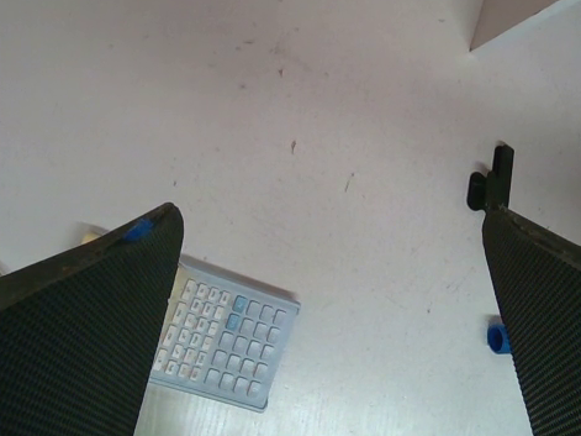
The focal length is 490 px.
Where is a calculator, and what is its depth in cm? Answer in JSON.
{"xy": [228, 324], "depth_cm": 35.0}
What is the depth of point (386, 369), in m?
0.398
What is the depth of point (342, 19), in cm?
43.2
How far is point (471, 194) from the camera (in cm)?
44.7
